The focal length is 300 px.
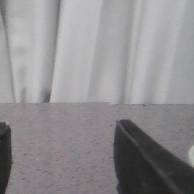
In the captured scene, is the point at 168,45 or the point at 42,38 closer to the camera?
the point at 42,38

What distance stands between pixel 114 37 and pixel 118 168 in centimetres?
52.9

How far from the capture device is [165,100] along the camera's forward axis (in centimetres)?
69.0

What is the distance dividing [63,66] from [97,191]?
0.29 meters

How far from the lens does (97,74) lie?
0.65 meters

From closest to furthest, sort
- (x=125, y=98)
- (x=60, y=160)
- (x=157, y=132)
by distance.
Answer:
(x=60, y=160) → (x=157, y=132) → (x=125, y=98)

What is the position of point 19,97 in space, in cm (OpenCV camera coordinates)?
(-17.1, 0.1, 64.5)

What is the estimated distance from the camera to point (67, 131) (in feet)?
1.79

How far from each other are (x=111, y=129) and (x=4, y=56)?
0.26 m

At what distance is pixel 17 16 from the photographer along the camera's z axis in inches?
23.03

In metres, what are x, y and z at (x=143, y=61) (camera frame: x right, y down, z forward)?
(0.099, -0.076, 0.649)

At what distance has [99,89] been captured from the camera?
0.67m

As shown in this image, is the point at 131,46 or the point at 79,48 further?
the point at 131,46

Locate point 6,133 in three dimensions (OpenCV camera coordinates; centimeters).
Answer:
(-3.1, 1.3, 10.2)

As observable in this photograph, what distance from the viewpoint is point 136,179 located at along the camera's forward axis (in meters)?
0.09

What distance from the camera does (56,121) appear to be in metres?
0.57

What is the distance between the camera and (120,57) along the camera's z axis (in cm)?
64.4

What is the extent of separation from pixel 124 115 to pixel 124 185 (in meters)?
0.52

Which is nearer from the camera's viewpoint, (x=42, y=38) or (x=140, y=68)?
(x=42, y=38)

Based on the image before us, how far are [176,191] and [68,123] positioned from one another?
1.676ft

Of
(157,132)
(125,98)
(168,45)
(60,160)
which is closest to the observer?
(60,160)

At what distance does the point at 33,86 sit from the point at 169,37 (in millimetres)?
303

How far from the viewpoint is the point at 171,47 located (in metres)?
0.63
